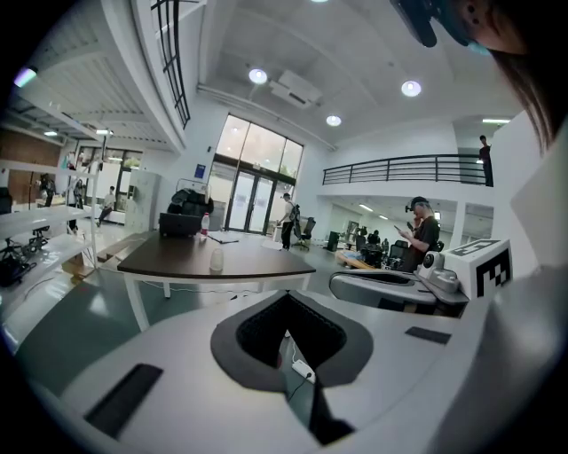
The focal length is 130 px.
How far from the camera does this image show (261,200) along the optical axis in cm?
519.8

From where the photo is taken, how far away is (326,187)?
18.732 feet

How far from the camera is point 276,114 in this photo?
407.6cm

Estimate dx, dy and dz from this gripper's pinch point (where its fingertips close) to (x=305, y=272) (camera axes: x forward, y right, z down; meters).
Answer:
(0.811, 0.134, 0.290)

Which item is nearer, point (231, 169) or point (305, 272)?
point (305, 272)

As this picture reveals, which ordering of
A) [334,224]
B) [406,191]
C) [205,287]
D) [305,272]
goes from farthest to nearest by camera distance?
1. [334,224]
2. [406,191]
3. [205,287]
4. [305,272]

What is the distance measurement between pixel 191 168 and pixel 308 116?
4.87 meters

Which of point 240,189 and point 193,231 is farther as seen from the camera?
point 240,189

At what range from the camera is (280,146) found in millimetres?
5149

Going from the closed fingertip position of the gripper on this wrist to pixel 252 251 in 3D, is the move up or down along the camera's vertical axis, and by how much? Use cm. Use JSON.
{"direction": "down", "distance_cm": 16.6}

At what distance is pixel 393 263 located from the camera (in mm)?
1289

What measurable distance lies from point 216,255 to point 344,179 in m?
5.46

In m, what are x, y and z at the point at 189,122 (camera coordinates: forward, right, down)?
(3.133, -3.101, -3.293)

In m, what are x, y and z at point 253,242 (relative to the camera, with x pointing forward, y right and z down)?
(1.345, -0.333, 0.183)

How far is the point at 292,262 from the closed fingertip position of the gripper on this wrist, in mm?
943

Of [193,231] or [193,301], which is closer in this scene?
[193,231]

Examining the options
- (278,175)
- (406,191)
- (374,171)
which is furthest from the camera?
(278,175)

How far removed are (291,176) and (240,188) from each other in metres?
2.23

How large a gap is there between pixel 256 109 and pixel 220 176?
2.80 metres

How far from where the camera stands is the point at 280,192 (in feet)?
17.91

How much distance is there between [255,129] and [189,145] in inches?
99.69

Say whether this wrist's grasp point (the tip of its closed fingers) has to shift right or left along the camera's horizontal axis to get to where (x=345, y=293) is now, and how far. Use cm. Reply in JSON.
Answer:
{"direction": "right", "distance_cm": 5.1}

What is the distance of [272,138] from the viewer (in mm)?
4926

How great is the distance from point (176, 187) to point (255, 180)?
2.75 meters

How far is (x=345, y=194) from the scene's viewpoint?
485.1 centimetres

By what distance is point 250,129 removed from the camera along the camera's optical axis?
4.46 metres

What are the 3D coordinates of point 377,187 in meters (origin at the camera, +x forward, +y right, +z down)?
(3.805, 2.997, -1.219)
